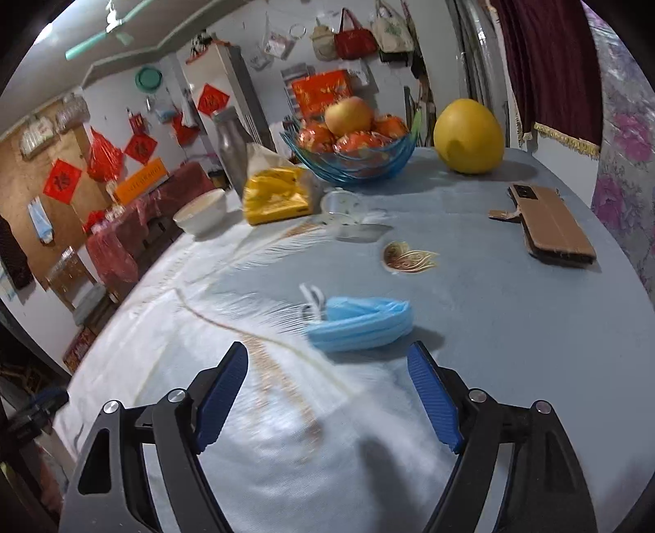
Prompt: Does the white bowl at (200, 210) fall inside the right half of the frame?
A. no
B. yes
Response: A

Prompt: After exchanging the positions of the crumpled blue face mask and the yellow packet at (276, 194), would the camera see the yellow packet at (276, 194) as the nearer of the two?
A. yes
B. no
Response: A

